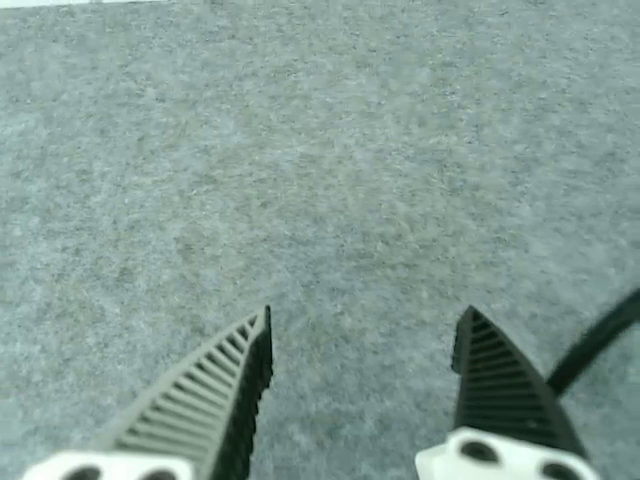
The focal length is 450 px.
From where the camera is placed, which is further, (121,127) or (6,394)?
(121,127)

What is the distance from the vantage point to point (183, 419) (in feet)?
0.277

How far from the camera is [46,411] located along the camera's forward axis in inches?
7.24

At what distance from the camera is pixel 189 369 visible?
9.7 centimetres

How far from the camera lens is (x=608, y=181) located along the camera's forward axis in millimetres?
289

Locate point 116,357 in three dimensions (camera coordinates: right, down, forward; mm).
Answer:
(-89, 51, 199)

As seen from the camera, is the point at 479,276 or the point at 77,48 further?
the point at 77,48

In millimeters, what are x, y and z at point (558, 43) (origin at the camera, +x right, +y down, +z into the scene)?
(193, -159, 364)

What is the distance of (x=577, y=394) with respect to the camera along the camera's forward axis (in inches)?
8.38

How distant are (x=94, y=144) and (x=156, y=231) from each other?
72 mm

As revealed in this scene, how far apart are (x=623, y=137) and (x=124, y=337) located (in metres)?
0.338

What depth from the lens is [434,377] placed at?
209mm

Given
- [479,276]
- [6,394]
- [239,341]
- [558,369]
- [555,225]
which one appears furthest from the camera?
[555,225]

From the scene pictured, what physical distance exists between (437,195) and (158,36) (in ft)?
0.728

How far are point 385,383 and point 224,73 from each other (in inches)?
8.82

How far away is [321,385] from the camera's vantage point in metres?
0.202

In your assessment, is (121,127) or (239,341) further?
(121,127)

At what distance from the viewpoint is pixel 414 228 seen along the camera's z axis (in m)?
0.253

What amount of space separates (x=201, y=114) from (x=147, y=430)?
23.5 centimetres

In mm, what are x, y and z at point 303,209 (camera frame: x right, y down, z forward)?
(-8, -18, 252)

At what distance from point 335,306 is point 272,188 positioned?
0.261ft

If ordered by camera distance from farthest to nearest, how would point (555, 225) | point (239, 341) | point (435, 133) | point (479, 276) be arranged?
point (435, 133), point (555, 225), point (479, 276), point (239, 341)

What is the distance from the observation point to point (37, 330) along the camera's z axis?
0.201 m
